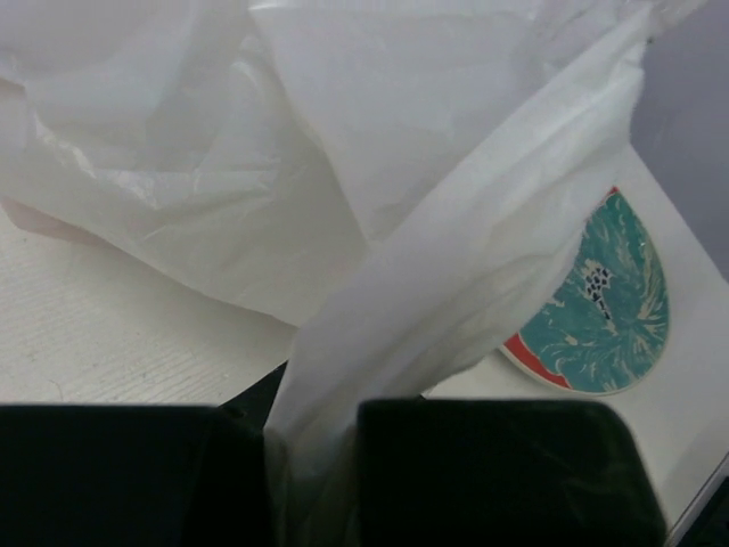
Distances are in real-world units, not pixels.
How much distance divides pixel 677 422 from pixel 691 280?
15.2 cm

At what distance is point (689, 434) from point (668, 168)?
308 millimetres

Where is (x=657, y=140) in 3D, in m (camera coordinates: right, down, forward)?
(0.344, -0.161, 0.506)

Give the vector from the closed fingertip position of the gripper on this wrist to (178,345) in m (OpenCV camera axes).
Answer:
(-0.097, 0.020, 0.102)

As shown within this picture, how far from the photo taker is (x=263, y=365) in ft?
0.87

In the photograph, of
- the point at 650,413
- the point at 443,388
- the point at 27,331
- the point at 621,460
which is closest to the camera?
the point at 621,460

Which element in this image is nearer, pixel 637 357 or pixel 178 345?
pixel 178 345

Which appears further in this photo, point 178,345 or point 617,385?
point 617,385

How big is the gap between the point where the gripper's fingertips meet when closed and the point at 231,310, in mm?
139

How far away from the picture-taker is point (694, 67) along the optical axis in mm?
454

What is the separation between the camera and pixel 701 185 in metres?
0.49

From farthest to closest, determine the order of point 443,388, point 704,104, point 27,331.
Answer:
1. point 704,104
2. point 443,388
3. point 27,331

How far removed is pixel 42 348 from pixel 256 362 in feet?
0.36

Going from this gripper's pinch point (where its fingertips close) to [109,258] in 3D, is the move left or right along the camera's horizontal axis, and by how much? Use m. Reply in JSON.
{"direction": "left", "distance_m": 0.138}

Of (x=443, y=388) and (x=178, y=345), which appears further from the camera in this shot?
(x=443, y=388)

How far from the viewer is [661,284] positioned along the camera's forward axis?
379 millimetres

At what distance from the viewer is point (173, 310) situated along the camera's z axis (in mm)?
257

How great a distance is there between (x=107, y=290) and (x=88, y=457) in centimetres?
24.8

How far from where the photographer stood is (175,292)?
26.1 centimetres

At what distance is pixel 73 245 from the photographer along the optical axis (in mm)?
250

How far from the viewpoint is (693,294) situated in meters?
0.43

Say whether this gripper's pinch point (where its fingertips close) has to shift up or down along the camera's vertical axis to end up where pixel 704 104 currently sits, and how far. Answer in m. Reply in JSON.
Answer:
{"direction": "up", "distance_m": 0.201}

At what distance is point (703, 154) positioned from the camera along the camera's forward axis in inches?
18.88

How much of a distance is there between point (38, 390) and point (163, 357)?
6.0 cm

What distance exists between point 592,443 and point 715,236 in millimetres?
614

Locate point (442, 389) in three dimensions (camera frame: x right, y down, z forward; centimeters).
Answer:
(5.6, 7.3, 30.0)

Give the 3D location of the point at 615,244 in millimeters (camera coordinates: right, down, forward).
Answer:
(227, -32, 391)
